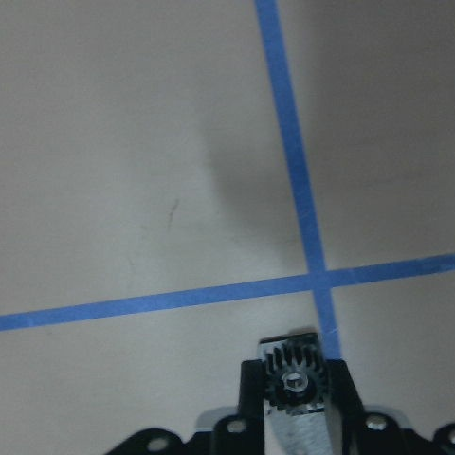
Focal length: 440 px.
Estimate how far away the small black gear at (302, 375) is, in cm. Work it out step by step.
Physical span ≈ 2.0 cm
Opposite edges: (267, 377), (326, 375)
Apparent span = √((326 − 267)² + (377 − 375)²) = 59 px
Depth = focal length × physical span / apparent span = 440 × 2.0 / 59 = 14.9 cm
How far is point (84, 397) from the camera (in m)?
0.27
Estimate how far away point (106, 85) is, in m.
0.22
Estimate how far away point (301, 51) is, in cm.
20.8
